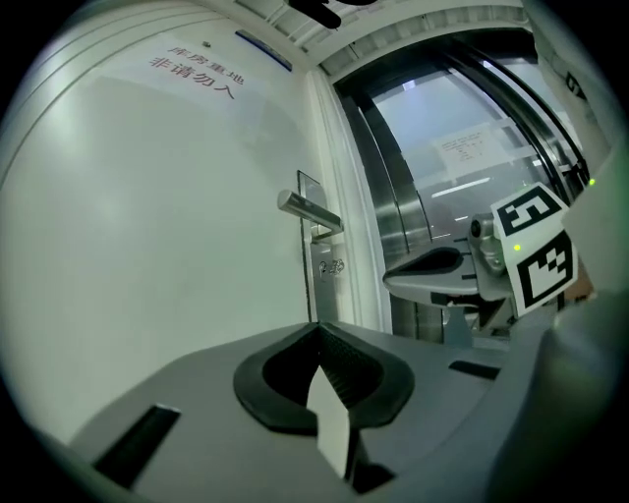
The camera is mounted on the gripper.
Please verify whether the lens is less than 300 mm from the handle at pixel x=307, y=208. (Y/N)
Y
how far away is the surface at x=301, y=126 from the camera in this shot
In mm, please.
322 mm
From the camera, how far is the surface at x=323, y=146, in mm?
358 mm
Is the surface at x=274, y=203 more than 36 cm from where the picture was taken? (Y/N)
N
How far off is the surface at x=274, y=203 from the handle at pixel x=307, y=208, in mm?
77 mm
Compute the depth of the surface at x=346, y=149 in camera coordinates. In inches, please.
15.7 in
